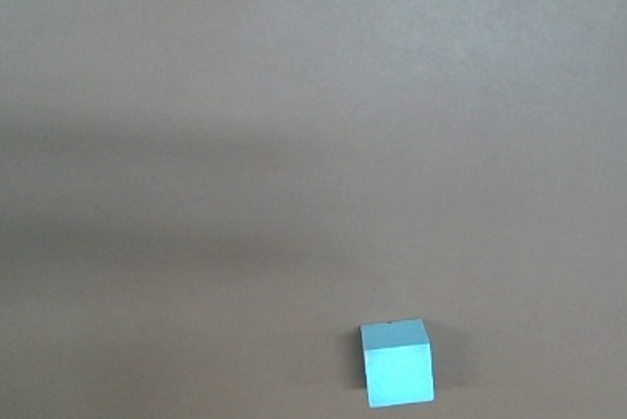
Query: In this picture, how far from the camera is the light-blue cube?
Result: The light-blue cube lies at roughly 58 cm from the camera.
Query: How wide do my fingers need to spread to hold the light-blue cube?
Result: A gripper closing on the light-blue cube needs an opening of about 6 cm.
